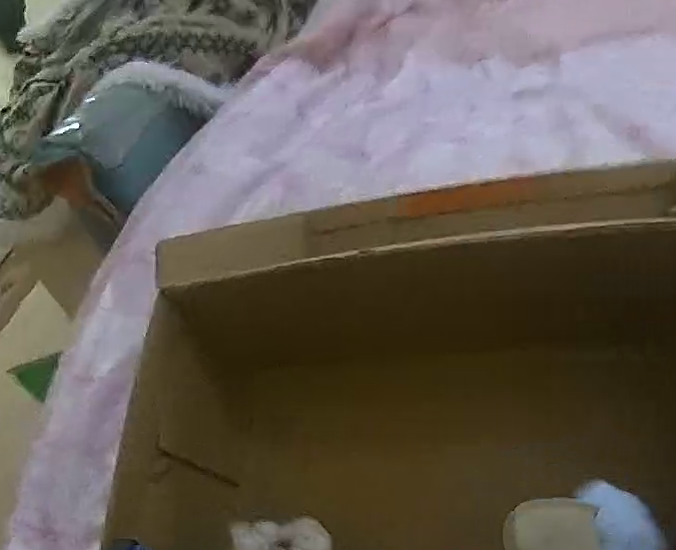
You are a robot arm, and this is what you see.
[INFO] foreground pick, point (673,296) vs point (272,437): point (673,296)
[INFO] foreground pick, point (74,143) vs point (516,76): point (74,143)
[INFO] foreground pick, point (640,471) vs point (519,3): point (640,471)
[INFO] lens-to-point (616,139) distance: 56.2 centimeters
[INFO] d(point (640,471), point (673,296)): 8.6 centimeters
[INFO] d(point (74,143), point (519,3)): 91.6 centimeters
